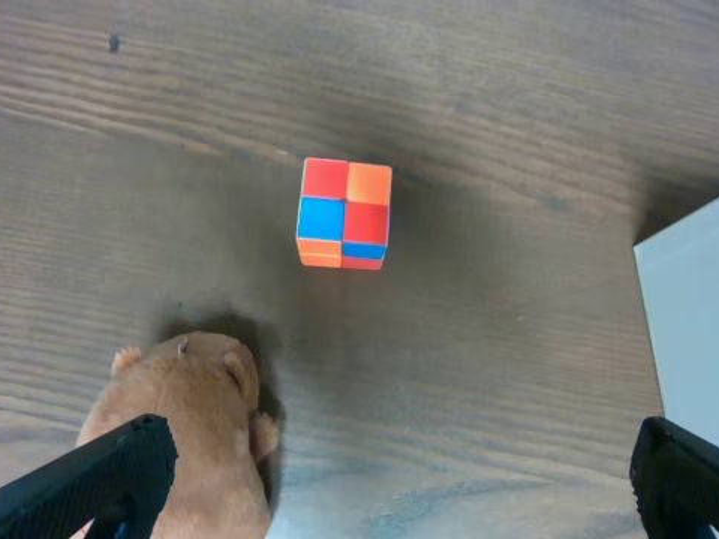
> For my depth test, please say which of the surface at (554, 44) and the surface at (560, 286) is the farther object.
The surface at (554, 44).
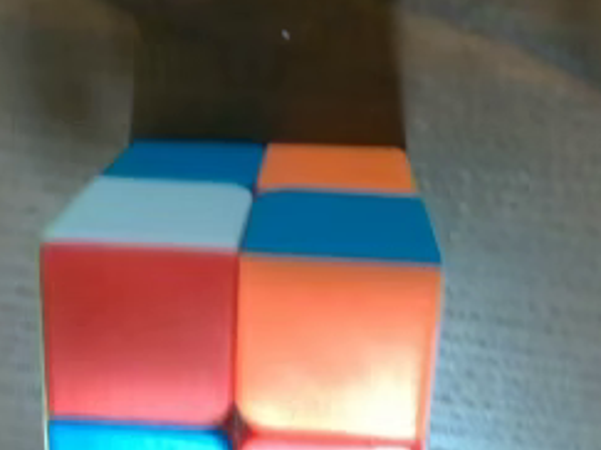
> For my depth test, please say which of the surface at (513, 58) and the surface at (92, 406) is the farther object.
The surface at (513, 58).
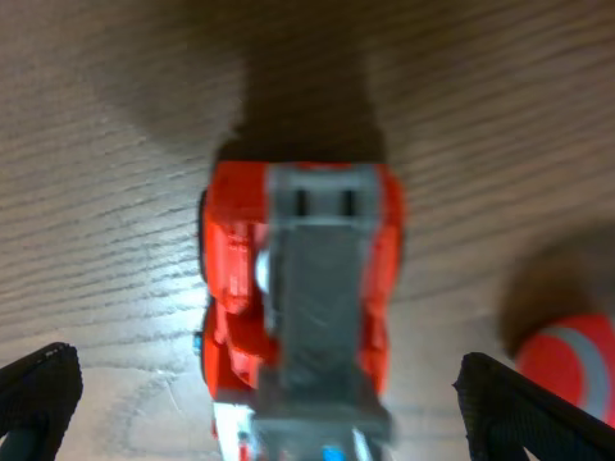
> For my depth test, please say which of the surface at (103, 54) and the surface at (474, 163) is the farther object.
The surface at (474, 163).
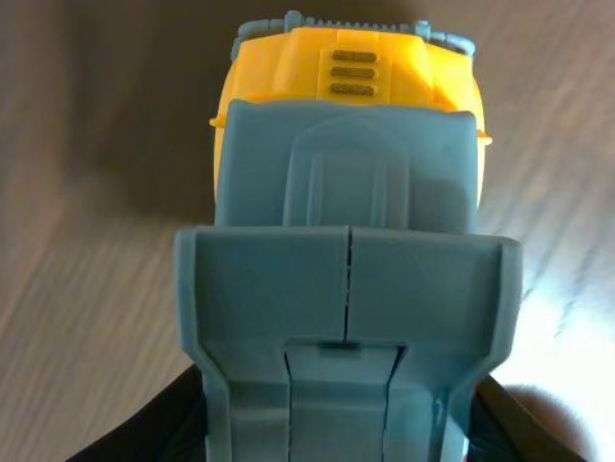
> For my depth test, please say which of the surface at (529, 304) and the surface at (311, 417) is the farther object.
The surface at (529, 304).
